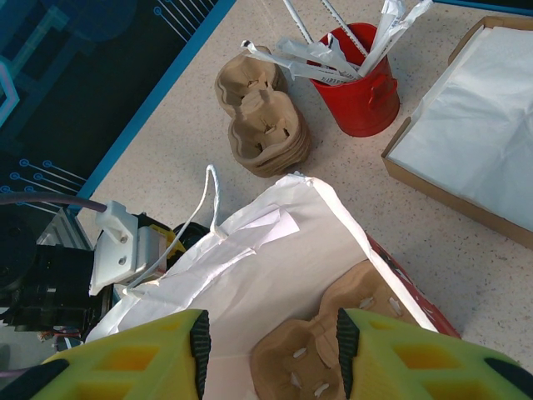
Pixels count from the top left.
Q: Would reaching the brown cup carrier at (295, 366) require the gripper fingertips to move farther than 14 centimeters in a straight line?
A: yes
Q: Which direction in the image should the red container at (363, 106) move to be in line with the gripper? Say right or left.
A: left
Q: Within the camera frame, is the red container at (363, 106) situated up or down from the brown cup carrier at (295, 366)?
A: up
